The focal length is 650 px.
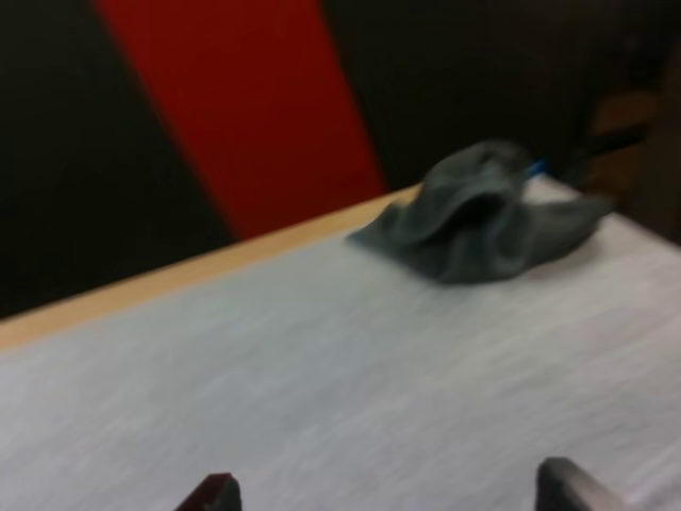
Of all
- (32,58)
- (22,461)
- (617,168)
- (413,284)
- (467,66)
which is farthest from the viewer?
(617,168)

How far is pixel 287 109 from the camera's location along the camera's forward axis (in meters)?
1.137

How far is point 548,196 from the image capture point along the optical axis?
2.621ft

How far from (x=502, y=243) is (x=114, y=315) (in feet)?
1.303

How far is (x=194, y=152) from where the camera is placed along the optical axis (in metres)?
1.092

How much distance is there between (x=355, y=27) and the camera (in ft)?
3.658

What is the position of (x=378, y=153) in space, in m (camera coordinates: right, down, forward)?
(0.047, -0.226, 1.291)

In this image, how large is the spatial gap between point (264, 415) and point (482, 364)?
0.644 feet

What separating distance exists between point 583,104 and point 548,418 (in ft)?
3.775

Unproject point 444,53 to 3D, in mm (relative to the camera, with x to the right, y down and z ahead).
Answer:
(169, -405, 1233)

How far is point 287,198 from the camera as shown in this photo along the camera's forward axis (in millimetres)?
1241

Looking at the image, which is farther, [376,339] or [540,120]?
[540,120]

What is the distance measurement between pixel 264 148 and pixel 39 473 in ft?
2.516

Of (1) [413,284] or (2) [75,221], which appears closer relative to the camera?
(1) [413,284]

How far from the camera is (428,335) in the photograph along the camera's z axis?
610 mm

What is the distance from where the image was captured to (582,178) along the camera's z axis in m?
1.069

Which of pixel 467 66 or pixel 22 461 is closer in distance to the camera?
pixel 22 461

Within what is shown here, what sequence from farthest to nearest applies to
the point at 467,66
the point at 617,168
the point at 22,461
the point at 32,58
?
1. the point at 617,168
2. the point at 467,66
3. the point at 32,58
4. the point at 22,461

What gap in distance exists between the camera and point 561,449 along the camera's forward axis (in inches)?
19.74

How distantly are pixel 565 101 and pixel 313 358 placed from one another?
1.111m

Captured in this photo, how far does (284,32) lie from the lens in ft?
3.472

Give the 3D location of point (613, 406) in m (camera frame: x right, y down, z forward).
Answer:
(0.213, 0.114, 0.537)

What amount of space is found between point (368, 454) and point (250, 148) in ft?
2.487
